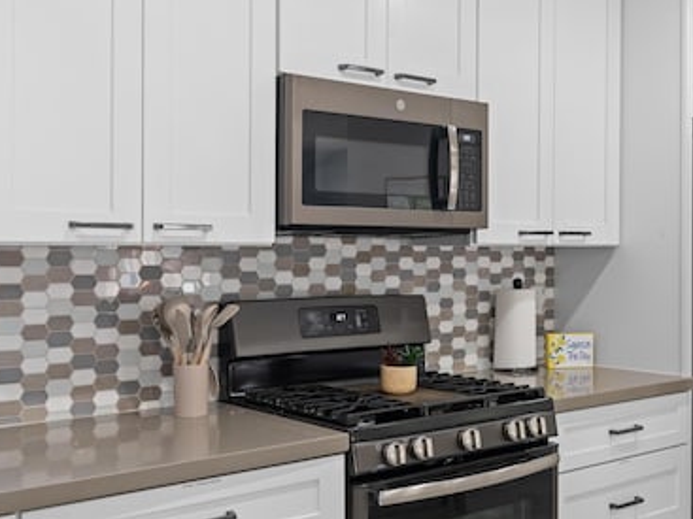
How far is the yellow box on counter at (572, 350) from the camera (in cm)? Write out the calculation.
Edges: (543, 350), (594, 350)
Real size ≈ 18.7 cm
Size in the image = 594 - 543 = 51 px
Focal length ≈ 950 px
Depth = focal length × real size / size in the image = 950 × 18.7 / 51 = 348.3 cm
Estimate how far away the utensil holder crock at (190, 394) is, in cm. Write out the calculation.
Edges: (192, 363), (192, 418)
Real size ≈ 14.3 cm
Size in the image = 418 - 363 = 55 px
Depth = focal length × real size / size in the image = 950 × 14.3 / 55 = 247.0 cm
